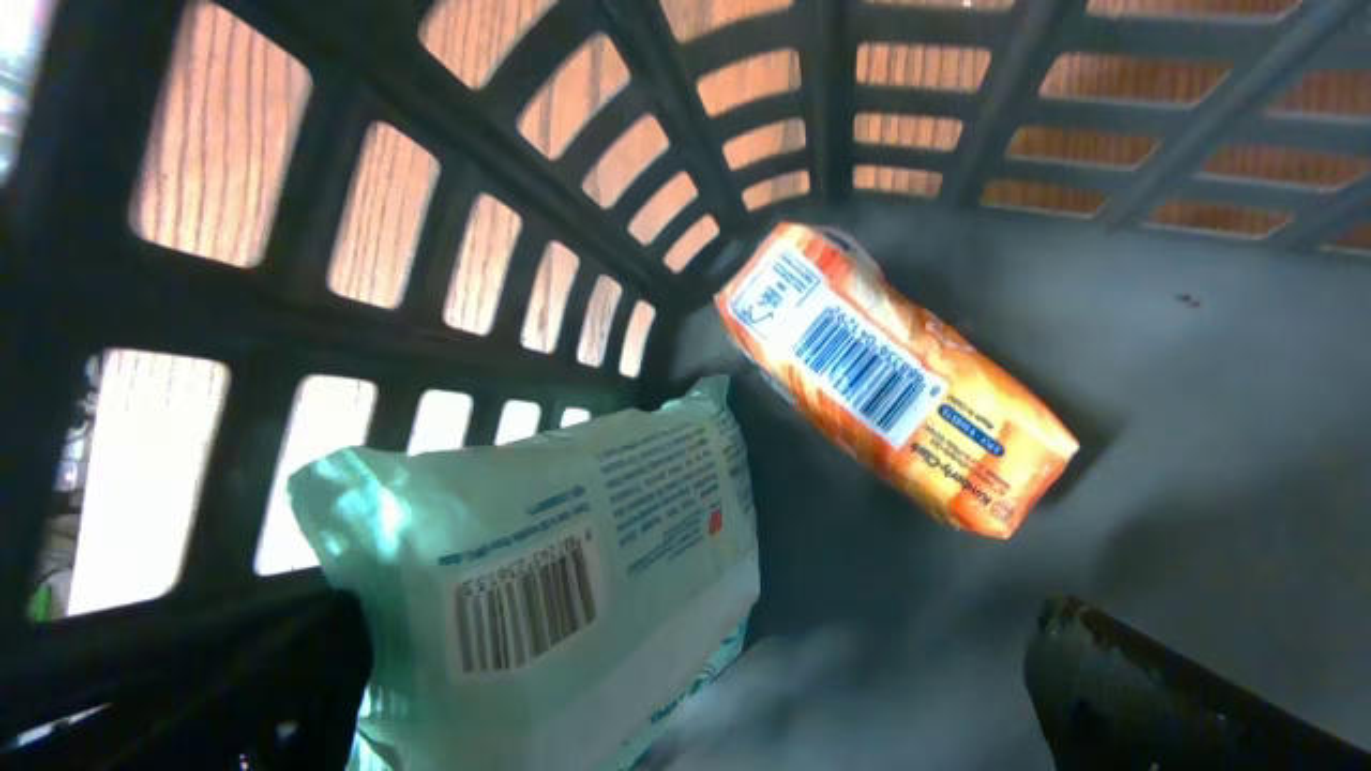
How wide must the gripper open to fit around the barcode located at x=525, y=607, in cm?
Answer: 1.4
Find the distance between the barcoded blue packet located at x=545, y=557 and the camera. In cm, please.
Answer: 10.5
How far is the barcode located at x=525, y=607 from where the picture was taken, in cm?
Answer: 10.0
